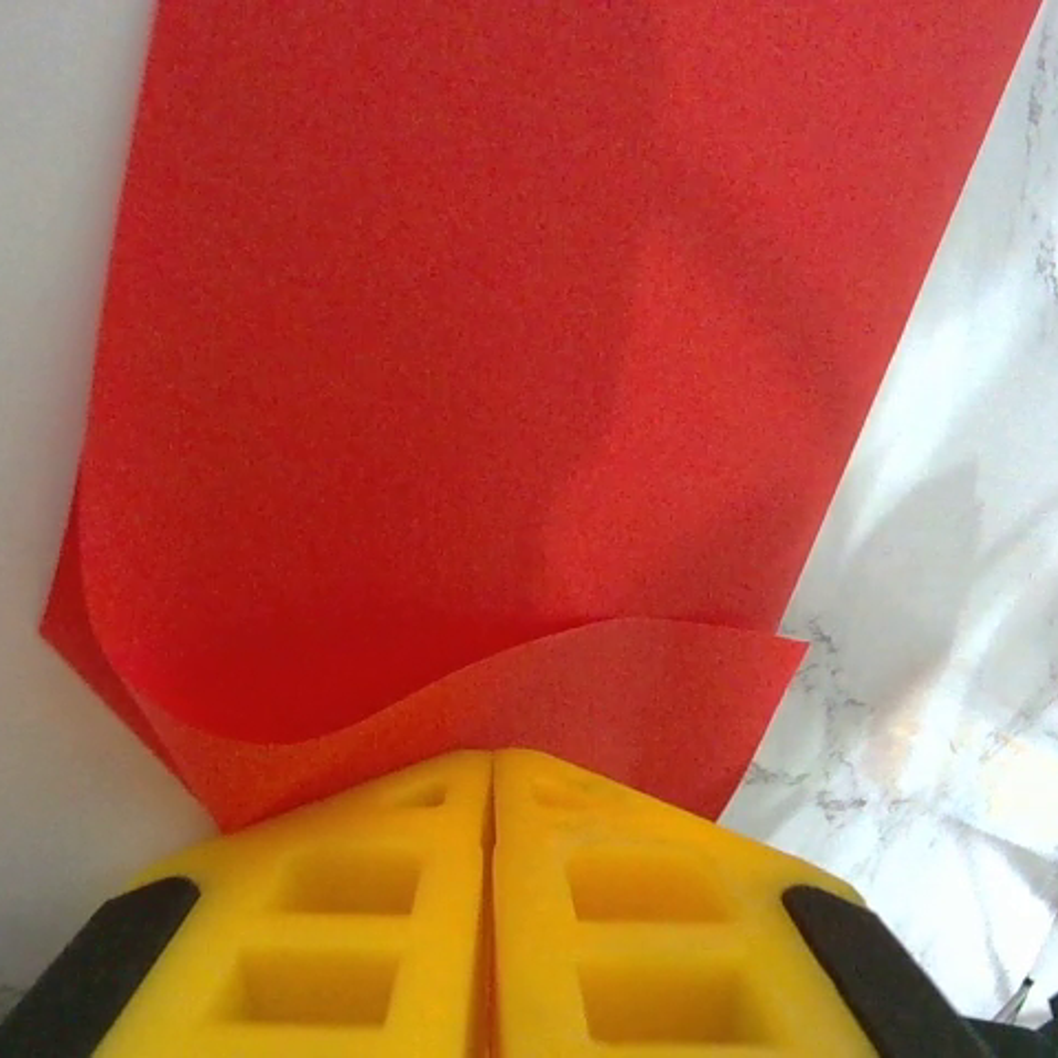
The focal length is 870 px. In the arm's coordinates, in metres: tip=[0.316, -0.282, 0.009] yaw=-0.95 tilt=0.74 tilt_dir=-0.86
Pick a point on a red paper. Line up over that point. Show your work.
Red paper: at (510, 303)
Where the gripper would land: (488, 794)
Error right in the picture ≈ 0.000 m
Error up in the picture ≈ 0.054 m
Picture right, in the arm's axes = (cos(yaw), sin(yaw)) = (cos(-0.95), sin(-0.95)) = (0.582, -0.813)
Picture up, in the arm's axes = (-sin(yaw), cos(yaw)) = (0.813, 0.582)
Move = error right * picture right + error up * picture up = 0.000 * (0.582, -0.813) + 0.054 * (0.813, 0.582) = (0.044, 0.031) m
Goal = tip + move = (0.316, -0.282) + (0.044, 0.031) = (0.360, -0.251) m
Distance to move = sqrt(0.044^2 + 0.031^2) = 0.054 m
Lined up before the move (within 0.02 m)? 0.054 >= 0.02, so no
